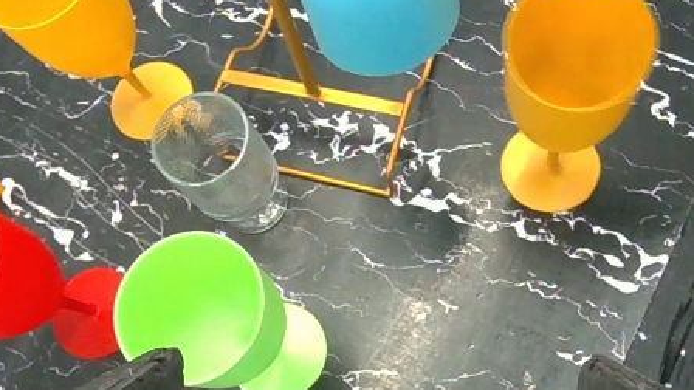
<question>how far the gold rack seen at (301, 87) from gripper fingers
Report lengths in cm. Digits only.</question>
<answer>40.1</answer>
<question>What lateral offset separates the green cup seen at (200, 304) from the gripper's fingertips? Report lengths in cm. Digits only. Use signs: + is right.</question>
<answer>-11.0</answer>
<question>fingertips to the green cup seen at (200, 304), forward component along the gripper's pointing direction only? Report lengths in cm. Digits only.</question>
<answer>16.8</answer>
